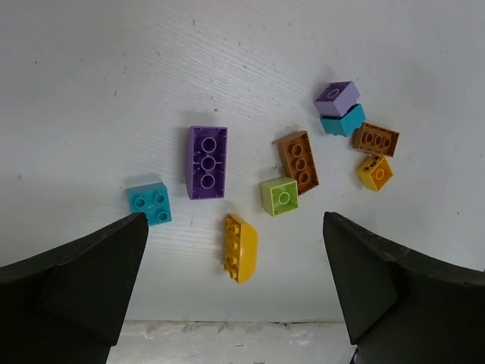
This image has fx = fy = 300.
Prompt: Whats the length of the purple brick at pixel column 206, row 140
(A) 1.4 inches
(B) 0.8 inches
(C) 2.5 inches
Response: C

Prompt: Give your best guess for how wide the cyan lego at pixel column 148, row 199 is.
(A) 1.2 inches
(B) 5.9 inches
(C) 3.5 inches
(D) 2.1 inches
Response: A

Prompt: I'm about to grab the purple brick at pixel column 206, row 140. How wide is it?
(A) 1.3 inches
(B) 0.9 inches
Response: A

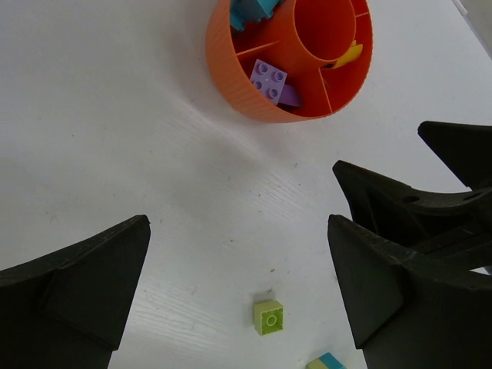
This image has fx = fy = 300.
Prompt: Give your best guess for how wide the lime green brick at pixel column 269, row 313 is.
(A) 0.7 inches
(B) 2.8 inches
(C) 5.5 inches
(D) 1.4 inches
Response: D

